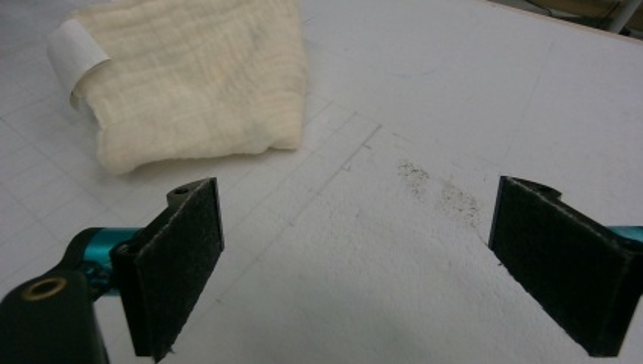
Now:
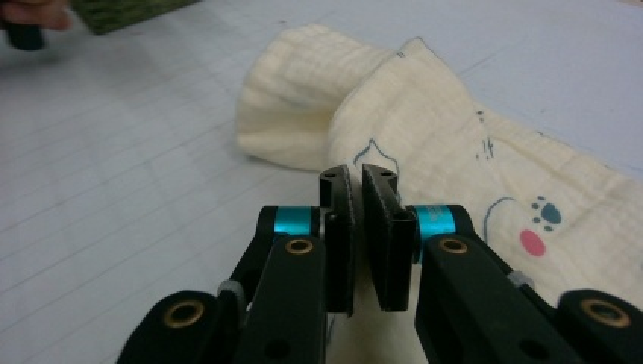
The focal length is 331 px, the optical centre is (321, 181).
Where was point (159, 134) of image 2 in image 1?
[16, 95]
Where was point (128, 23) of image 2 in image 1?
out of view
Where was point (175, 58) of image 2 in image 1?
[22, 35]
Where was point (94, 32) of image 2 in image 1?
out of view
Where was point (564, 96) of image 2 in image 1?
[361, 39]
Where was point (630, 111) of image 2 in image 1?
[400, 45]
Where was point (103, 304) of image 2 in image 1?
out of view
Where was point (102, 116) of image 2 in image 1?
out of view
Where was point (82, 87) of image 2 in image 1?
out of view
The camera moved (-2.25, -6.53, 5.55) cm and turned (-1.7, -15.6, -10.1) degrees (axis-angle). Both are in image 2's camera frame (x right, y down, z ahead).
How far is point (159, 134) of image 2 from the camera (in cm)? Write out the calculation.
Match in image 1: (16, 95)
Lens distortion: small
Without the rotation = (16, 95) rotated by (1.7, 15.6, 10.1) degrees = (166, 63)
Shift in y = 63 − 134 = -71 px
Pixels from centre = 63 − 181 = -118 px
Depth = (focal length × move down − pixels from centre × move ahead) / shift = (331 × (-6.53) − (-118) × 5.55) / (-71) = (-2161.43 − (-654.9)) / (-71) = -1506.53 / (-71) = 21.2 cm
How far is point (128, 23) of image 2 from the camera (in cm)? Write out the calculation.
Match in image 1: out of view, so can't triangulate
Depth by eye ≈ 31.6 cm
